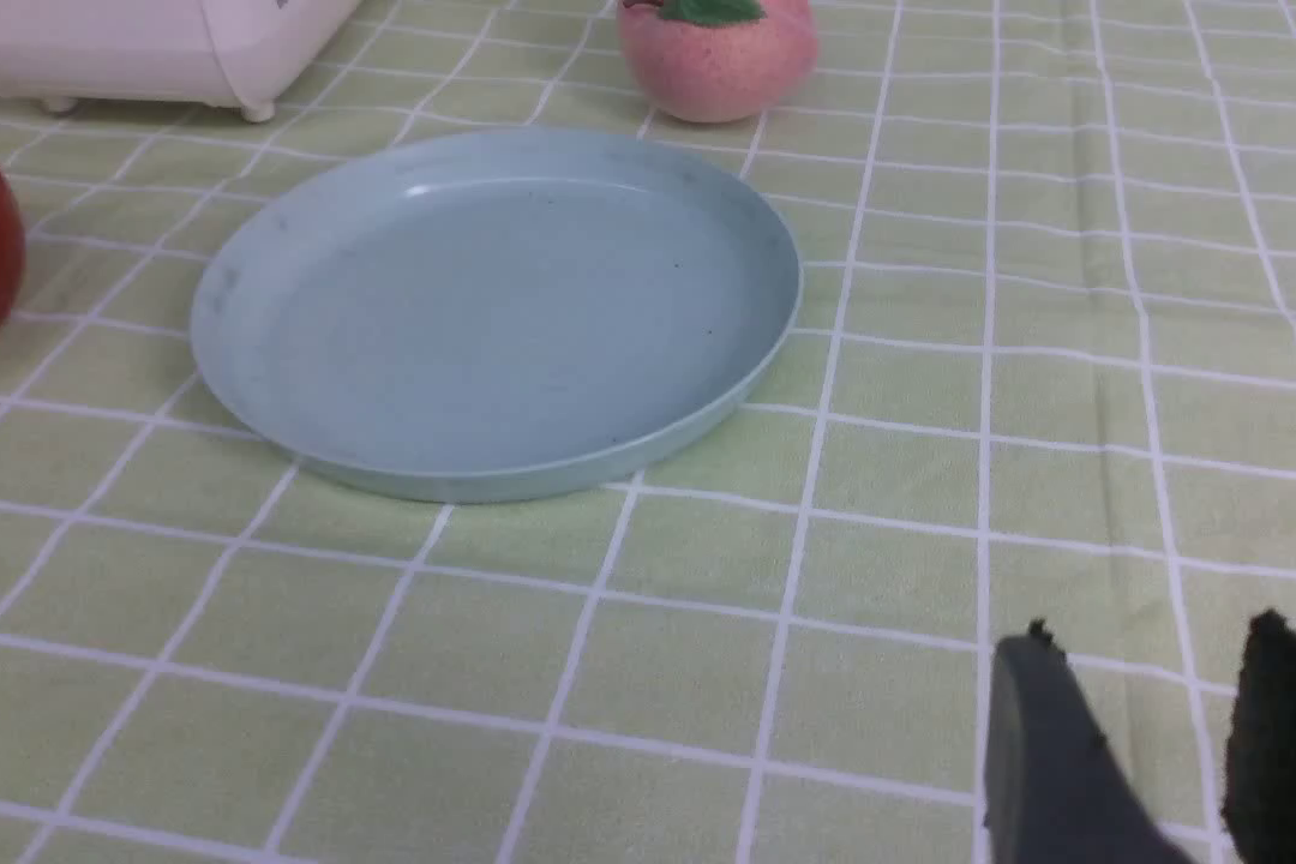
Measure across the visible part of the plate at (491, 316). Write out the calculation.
Real span ~ 18.1 cm
Edge pixels: (192, 346), (802, 285)
Apparent span = sqrt((802 - 192)**2 + (346 - 285)**2) = 613 px
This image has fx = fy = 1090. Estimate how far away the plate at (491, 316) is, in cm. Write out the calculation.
Depth = focal length * real span / apparent span = 1090 * 18.1 / 613 = 32.2 cm
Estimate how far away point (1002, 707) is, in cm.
9.8
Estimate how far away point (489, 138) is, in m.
0.408
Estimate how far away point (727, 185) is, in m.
0.383
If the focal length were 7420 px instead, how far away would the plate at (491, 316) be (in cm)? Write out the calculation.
Depth = focal length * real span / apparent span = 7420 * 18.1 / 613 = 219.1 cm
